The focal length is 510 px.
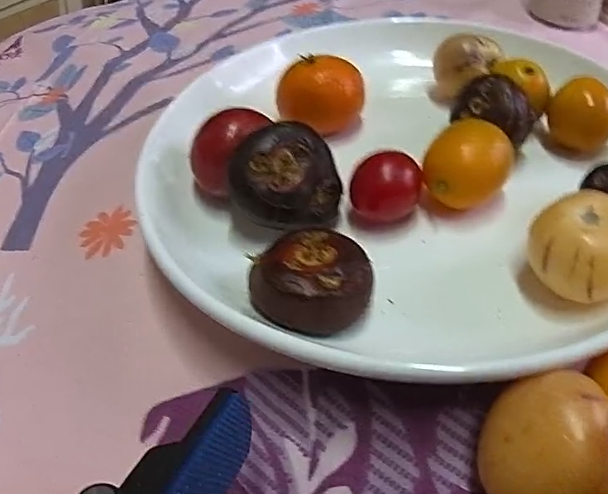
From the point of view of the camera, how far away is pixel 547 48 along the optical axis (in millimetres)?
267

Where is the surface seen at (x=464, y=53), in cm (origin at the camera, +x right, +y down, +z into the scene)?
(8.2, -10.6, 25.0)

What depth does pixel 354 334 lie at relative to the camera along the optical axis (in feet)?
0.54

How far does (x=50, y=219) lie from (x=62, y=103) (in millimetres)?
147

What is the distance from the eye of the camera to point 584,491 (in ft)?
0.34

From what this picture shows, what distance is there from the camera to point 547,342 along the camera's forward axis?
0.15 metres

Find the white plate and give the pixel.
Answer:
(208, 285)

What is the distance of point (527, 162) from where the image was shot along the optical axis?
0.746ft

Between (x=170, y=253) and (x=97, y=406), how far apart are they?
0.213ft

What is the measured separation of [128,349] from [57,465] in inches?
2.14

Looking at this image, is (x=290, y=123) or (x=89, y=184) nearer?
(x=290, y=123)

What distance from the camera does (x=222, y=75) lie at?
26.8 cm

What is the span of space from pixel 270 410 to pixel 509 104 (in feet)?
0.54

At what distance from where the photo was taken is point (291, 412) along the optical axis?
6.44 inches

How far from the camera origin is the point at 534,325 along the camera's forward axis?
0.16m

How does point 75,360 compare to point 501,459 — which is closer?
point 501,459

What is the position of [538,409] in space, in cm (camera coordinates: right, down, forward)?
(5.8, 4.2, 11.4)

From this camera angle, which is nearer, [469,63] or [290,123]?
[290,123]
